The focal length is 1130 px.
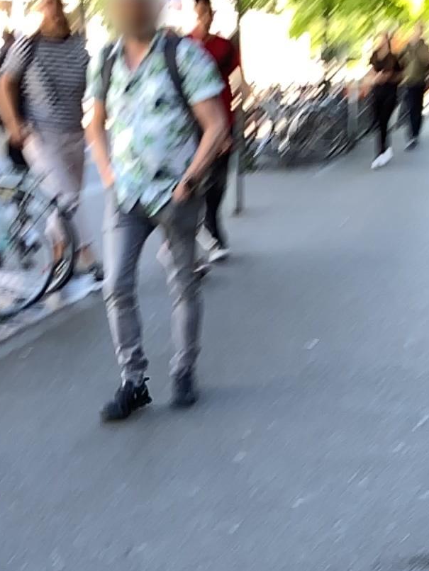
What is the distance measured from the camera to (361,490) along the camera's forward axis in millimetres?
3490

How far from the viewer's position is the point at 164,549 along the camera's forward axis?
3.12m

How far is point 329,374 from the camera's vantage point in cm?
480

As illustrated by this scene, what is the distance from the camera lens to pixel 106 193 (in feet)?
14.4

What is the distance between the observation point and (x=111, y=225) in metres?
4.39
